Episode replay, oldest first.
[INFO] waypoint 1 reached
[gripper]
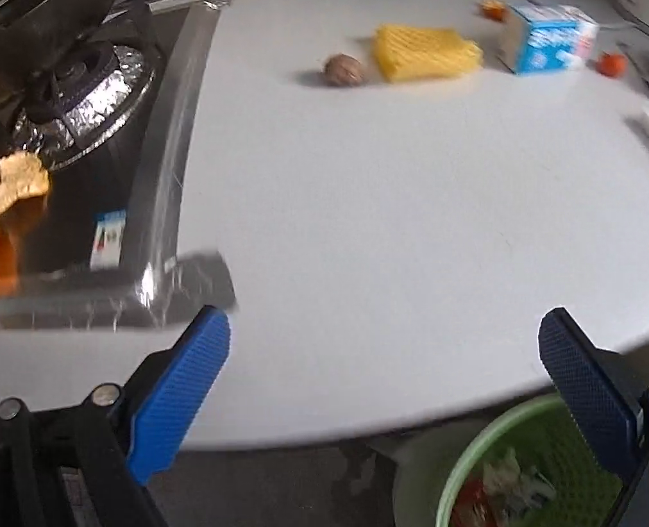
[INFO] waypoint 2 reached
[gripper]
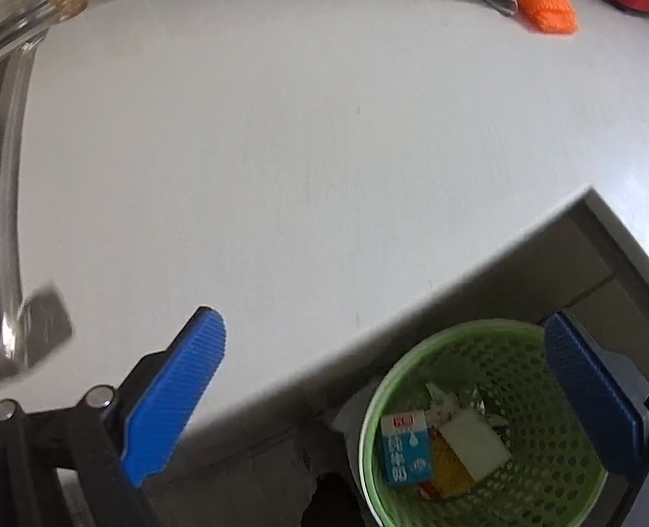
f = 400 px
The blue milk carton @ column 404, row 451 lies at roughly 50 centimeters from the camera.
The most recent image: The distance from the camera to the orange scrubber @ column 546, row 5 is 31 centimeters.
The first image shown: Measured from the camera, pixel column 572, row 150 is 29 centimeters away.
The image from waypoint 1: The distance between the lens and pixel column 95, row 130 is 32 centimeters.
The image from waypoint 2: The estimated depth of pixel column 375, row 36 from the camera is 32 centimeters.
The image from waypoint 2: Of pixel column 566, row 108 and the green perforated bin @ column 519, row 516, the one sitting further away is the green perforated bin @ column 519, row 516.
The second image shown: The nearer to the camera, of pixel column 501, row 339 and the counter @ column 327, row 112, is the counter @ column 327, row 112.
